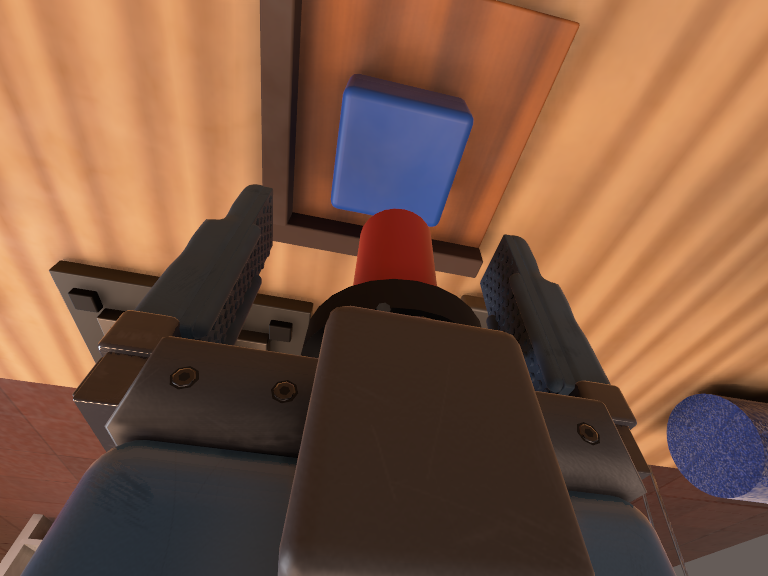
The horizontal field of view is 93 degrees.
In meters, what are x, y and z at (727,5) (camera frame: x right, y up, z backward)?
(0.213, 0.175, -0.226)

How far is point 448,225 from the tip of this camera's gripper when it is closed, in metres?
0.176

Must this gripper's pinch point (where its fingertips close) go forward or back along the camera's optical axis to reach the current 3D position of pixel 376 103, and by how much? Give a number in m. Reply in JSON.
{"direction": "forward", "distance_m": 0.060}

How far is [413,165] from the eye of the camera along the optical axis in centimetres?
24.0

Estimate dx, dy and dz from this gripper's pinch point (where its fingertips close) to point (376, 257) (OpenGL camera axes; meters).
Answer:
(-0.004, -0.009, 0.018)

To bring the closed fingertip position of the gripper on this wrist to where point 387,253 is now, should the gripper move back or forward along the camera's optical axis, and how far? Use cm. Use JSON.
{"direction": "back", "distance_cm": 1.9}

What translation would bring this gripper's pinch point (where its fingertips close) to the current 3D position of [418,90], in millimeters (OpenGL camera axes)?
(22, 109, -83)

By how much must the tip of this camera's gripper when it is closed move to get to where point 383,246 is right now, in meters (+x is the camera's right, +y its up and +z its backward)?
(-0.001, -0.005, 0.014)

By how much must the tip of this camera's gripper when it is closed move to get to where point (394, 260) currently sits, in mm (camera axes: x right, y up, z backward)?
(3, -11, 23)

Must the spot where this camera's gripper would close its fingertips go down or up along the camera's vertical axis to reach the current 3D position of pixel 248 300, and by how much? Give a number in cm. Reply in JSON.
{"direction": "down", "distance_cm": 2.5}

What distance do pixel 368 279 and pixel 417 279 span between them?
17mm

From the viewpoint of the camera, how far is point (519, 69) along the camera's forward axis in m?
0.242

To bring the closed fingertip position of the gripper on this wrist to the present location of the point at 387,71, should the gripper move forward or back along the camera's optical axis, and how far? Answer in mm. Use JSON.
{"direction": "forward", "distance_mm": 88}

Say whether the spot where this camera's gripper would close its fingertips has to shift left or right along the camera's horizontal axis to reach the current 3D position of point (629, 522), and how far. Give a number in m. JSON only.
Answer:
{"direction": "right", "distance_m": 0.041}

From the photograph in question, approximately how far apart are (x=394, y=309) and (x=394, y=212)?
75 millimetres

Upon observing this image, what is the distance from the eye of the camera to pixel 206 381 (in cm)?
6.6

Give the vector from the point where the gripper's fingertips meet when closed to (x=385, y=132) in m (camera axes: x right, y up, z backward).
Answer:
(0.000, 0.076, -0.070)

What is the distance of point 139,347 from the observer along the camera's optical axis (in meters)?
0.077

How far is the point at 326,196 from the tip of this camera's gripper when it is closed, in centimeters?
16.6
